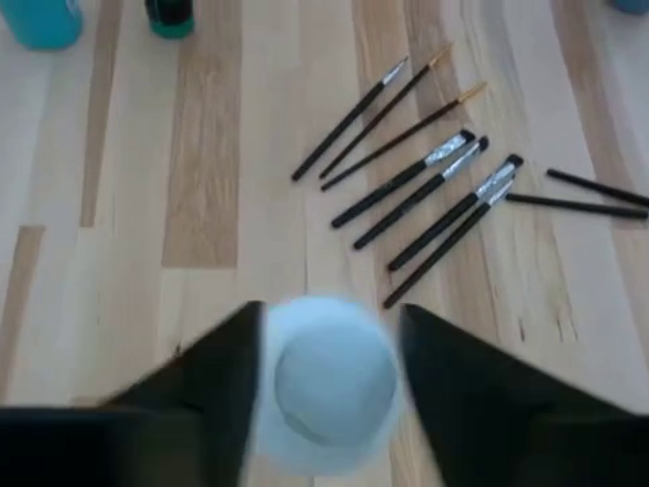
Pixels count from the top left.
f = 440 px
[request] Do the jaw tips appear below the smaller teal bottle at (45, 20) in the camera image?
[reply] yes
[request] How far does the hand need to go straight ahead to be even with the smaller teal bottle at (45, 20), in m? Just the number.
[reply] 0.229
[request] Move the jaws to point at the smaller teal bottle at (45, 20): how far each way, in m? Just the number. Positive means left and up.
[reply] 0.175, 0.093
